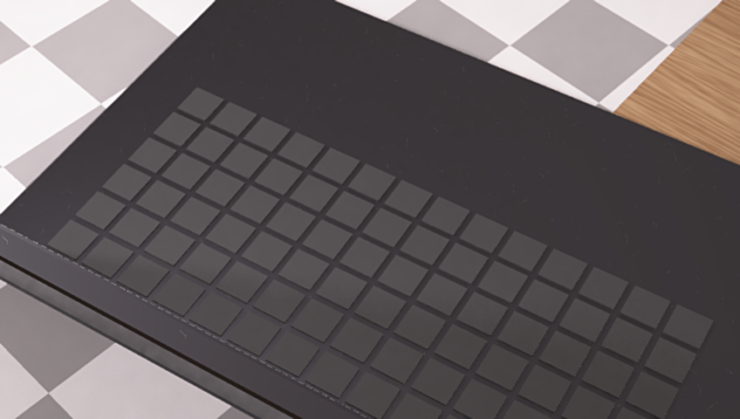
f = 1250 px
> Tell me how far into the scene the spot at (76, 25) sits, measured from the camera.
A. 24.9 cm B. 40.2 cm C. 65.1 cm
C.
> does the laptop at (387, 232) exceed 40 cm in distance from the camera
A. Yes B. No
A.
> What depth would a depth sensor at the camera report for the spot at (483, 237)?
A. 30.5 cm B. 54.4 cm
B.
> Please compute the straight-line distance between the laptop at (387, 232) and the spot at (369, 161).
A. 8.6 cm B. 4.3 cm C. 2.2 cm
B.
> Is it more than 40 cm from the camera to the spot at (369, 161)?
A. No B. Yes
B.
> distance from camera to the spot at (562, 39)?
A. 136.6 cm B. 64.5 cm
B.
